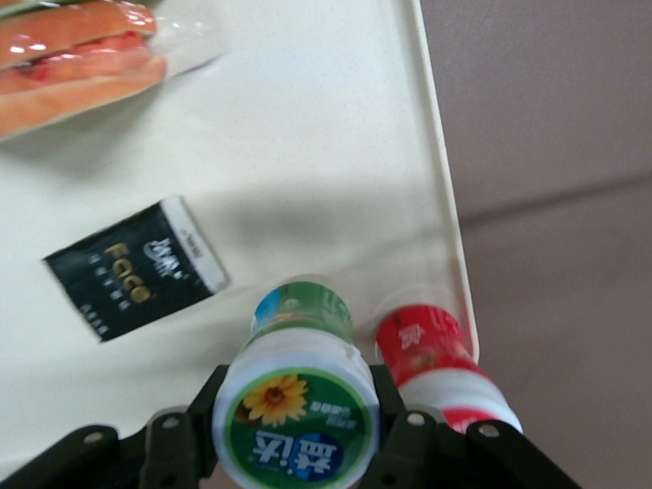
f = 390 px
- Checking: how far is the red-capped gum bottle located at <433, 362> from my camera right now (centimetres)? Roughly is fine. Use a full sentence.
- In this image, the depth of the red-capped gum bottle located at <433, 362> is roughly 17 cm.
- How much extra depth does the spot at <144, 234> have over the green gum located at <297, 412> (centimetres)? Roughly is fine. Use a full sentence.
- With the green gum located at <297, 412> set to zero depth, the spot at <144, 234> sits at 7 cm.
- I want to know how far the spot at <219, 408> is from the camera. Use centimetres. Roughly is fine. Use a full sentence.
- Looking through the camera, the spot at <219, 408> is about 12 cm away.
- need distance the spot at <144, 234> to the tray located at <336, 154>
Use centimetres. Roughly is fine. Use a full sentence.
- The real-world distance between the spot at <144, 234> and the tray located at <336, 154> is approximately 10 cm.
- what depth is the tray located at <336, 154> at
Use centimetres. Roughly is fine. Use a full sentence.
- Measured from the camera, the tray located at <336, 154> is 20 cm away.
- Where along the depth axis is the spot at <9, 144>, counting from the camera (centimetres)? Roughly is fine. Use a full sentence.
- The distance from the camera to the spot at <9, 144> is 21 cm.
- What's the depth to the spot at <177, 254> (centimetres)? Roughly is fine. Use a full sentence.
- From the lens, the spot at <177, 254> is about 19 cm away.
